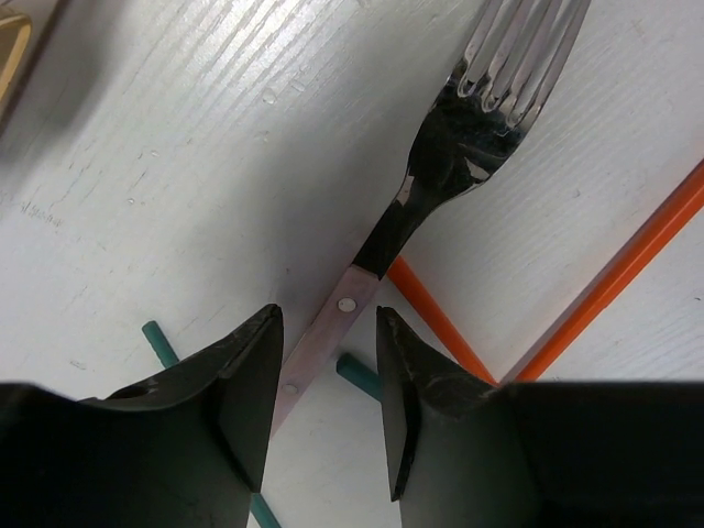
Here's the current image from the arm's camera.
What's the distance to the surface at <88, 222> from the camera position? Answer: The surface at <88, 222> sits about 14.0 cm away.
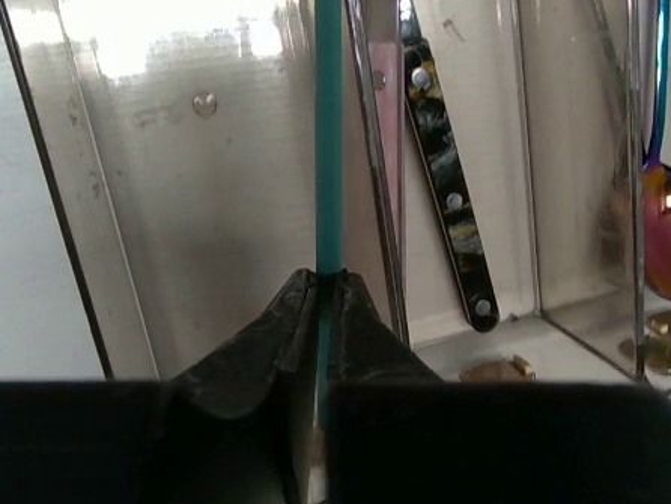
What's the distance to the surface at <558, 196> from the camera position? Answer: The surface at <558, 196> sits about 23.6 cm away.
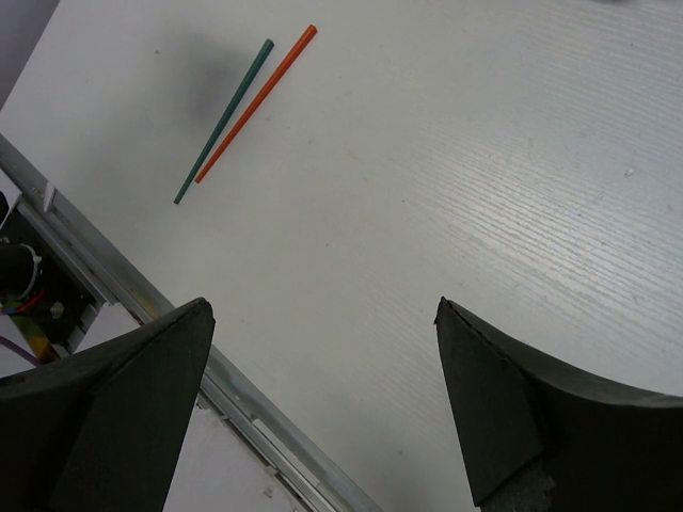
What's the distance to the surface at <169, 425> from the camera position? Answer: The surface at <169, 425> sits about 11.2 cm away.
